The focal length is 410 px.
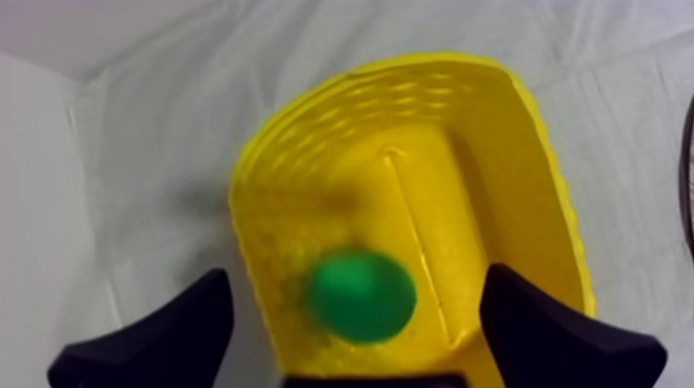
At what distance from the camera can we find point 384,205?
13.44 inches

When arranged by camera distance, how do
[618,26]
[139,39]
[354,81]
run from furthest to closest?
[139,39] → [618,26] → [354,81]

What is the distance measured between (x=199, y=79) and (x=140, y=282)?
22.7 centimetres

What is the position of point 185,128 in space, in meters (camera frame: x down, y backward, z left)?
(-0.068, -0.395, 0.166)

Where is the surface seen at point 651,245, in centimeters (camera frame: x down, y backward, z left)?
(4.4, -28.2, -26.7)

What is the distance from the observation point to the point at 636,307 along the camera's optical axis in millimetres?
281

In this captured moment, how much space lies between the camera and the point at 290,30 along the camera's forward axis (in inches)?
14.78

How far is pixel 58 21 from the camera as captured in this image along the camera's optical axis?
12.73 inches

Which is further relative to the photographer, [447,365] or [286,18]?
[286,18]

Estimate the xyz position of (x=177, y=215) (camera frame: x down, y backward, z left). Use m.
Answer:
(0.022, -0.390, 0.173)

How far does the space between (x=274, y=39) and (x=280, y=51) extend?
0.63 inches

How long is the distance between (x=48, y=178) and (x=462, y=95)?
0.428 meters

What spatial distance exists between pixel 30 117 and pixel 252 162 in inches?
12.61

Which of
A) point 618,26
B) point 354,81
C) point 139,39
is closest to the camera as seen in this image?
point 354,81

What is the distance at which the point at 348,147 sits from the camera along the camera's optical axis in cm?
34.0

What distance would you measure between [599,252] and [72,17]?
559 millimetres

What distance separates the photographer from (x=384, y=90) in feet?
0.883

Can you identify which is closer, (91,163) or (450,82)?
(450,82)

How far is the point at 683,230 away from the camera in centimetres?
27.3

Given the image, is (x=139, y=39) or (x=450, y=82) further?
(x=139, y=39)

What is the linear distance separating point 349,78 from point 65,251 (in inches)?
14.17

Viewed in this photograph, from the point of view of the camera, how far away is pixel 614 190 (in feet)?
0.967

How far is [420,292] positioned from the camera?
327 mm
